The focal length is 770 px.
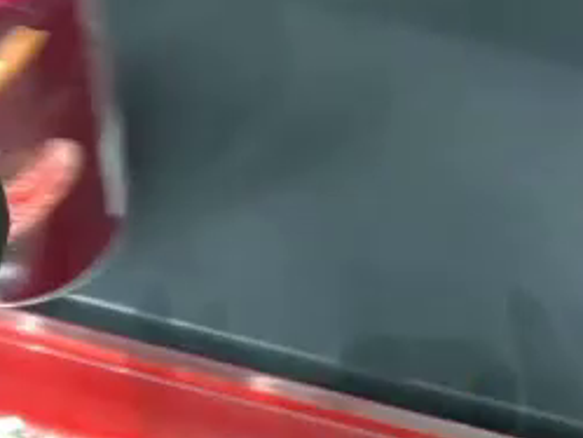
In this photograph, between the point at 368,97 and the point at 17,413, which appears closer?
the point at 17,413

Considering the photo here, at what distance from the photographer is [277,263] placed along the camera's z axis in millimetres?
223

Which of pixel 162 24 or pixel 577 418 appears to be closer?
pixel 577 418

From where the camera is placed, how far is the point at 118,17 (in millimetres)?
267

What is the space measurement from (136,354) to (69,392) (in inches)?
0.92

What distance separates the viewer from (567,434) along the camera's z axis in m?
0.21

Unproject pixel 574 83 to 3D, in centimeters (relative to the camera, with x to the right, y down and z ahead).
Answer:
(9.8, -4.7, 27.8)

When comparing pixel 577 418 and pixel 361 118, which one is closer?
pixel 577 418

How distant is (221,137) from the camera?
0.24 m

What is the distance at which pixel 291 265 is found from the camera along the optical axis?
0.22 meters

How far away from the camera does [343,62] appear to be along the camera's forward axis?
268 millimetres

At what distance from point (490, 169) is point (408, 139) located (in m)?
0.03

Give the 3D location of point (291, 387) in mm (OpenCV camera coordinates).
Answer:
(0, 45, 207)

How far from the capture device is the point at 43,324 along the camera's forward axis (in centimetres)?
20.8

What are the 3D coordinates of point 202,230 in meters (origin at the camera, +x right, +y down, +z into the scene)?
(-0.026, 0.004, 0.226)

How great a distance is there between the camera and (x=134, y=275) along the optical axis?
21.6 centimetres

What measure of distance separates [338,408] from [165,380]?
0.153ft

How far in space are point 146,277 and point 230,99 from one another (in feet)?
0.23

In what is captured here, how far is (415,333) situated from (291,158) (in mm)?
67

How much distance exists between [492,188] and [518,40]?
6.9 centimetres

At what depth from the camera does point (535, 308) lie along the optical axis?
0.742 feet
